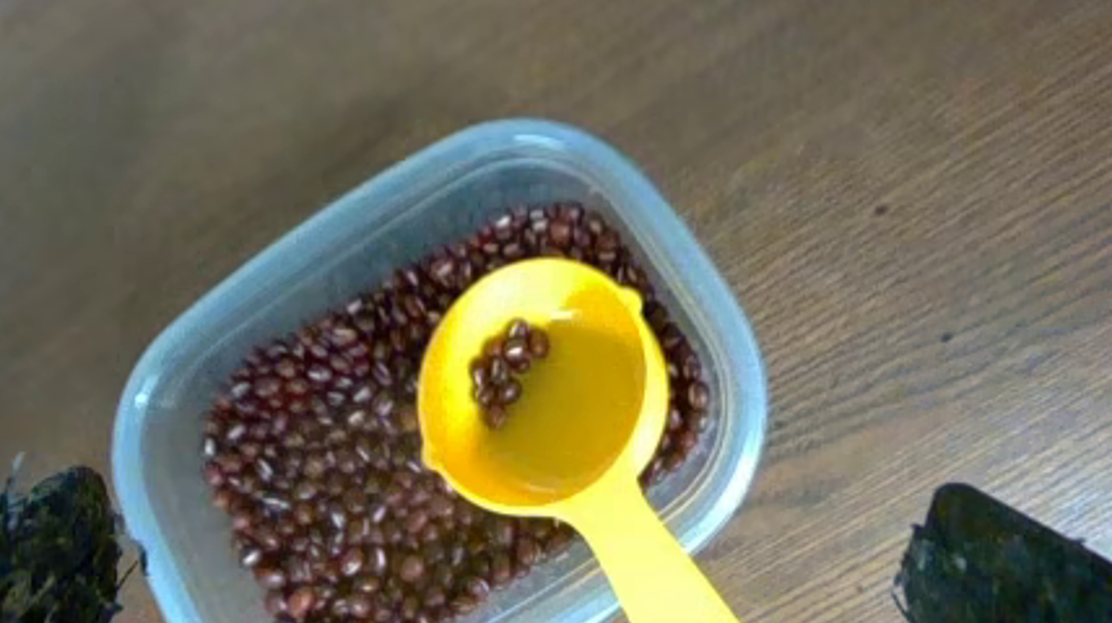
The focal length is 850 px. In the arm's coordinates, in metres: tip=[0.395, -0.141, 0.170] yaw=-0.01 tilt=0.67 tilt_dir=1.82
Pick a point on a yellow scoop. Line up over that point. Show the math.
Yellow scoop: at (549, 468)
Spot straight below the gripper: (614, 455)
Error right in the picture ≈ -0.017 m
Error up in the picture ≈ -0.004 m
Picture right, in the arm's axes = (cos(yaw), sin(yaw)) = (cos(-0.01), sin(-0.01)) = (1.000, -0.010)
Picture up, in the arm's axes = (-sin(yaw), cos(yaw)) = (0.010, 1.000)
Move = error right * picture right + error up * picture up = -0.017 * (1.000, -0.010) + (-0.004) * (0.010, 1.000) = (-0.017, -0.004) m
Target = tip + move = (0.395, -0.141) + (-0.017, -0.004) = (0.378, -0.145) m
Length of the move = sqrt((-0.017)^2 + (-0.004)^2) = 0.017 m
Lined up to begin with (within 0.02 m)? 0.017 < 0.02, so yes
